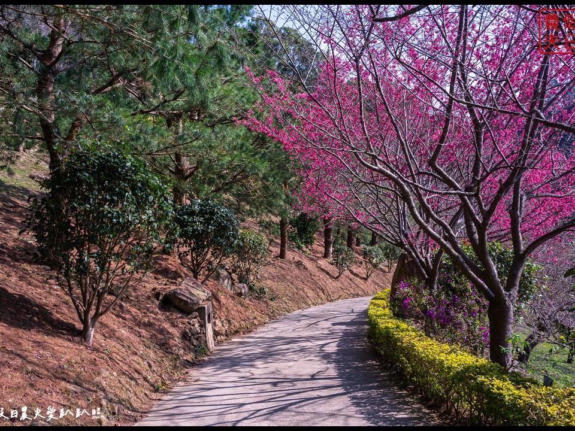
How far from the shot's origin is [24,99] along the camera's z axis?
5.34m

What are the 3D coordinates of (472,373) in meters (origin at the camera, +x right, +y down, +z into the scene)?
(1.95, 1.66, 4.15)

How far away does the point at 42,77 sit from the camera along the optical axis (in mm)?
6420

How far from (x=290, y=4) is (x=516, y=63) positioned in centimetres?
289

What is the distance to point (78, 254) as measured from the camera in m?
4.93

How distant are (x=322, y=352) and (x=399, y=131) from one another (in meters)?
4.29

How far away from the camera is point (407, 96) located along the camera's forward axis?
6.94 metres

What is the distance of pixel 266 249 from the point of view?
12.6m

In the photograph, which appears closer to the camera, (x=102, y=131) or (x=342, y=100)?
(x=102, y=131)

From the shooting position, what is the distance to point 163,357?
20.2 ft

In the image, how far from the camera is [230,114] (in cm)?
998

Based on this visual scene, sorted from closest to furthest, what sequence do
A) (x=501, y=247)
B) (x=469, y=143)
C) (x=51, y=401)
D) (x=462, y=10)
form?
(x=51, y=401) < (x=462, y=10) < (x=469, y=143) < (x=501, y=247)

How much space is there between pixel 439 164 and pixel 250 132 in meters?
5.23

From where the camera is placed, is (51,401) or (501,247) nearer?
(51,401)

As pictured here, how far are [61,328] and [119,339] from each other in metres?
0.84

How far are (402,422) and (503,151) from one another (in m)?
4.54

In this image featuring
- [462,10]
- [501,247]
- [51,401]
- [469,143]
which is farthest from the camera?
[501,247]

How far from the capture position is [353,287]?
20.3m

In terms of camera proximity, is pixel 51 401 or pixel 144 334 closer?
pixel 51 401

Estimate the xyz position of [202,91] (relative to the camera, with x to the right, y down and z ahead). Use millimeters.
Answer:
(-1347, -1974, 6260)

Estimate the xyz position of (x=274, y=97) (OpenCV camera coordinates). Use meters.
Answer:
(-0.24, -2.14, 7.13)

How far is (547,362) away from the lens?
502 inches

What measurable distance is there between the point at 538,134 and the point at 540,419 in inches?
155
